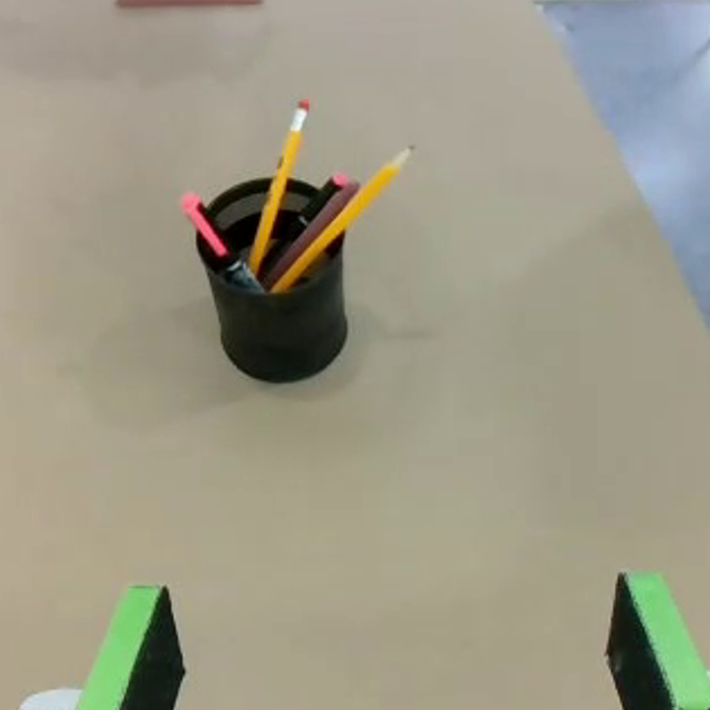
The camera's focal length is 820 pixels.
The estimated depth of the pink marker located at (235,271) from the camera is 0.441 m.
